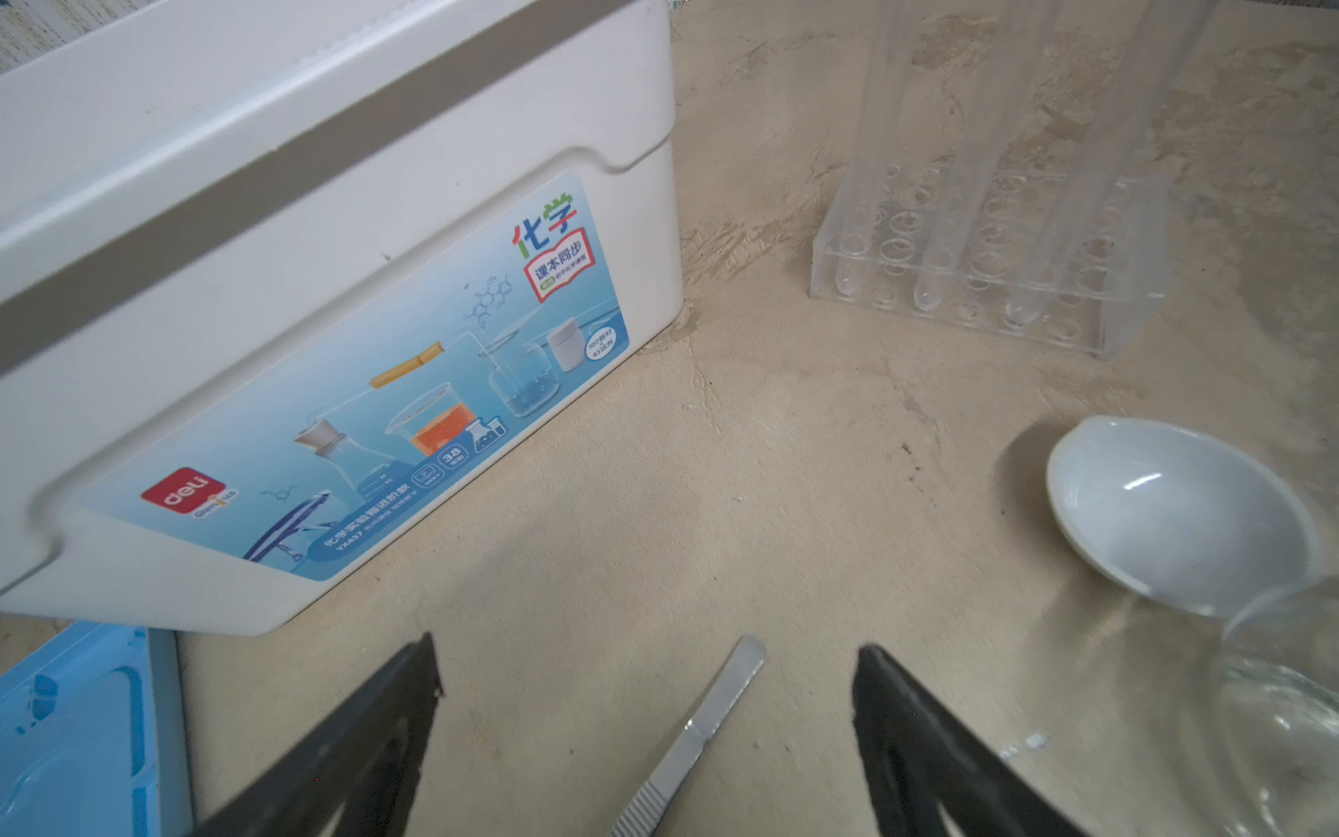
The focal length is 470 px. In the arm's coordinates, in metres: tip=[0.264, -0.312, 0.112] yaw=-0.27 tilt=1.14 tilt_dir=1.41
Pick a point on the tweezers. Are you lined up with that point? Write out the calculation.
Tweezers: at (706, 713)
Spot straight below the gripper: (699, 725)
Error right in the image ≈ 0.003 m
Error up in the image ≈ 0.003 m
Image right, in the arm's axes = (cos(yaw), sin(yaw)) = (cos(-0.27), sin(-0.27)) = (0.964, -0.267)
Image up, in the arm's axes = (-sin(yaw), cos(yaw)) = (0.267, 0.964)
Move = error right · image right + error up · image up = 0.003 · (0.964, -0.267) + 0.003 · (0.267, 0.964) = (0.004, 0.002) m
New position = tip + move = (0.264, -0.312) + (0.004, 0.002) = (0.268, -0.310) m
Length of the move = √(0.004² + 0.002²) = 0.004 m
Lined up (within 0.02 m)? 0.004 < 0.02, so yes
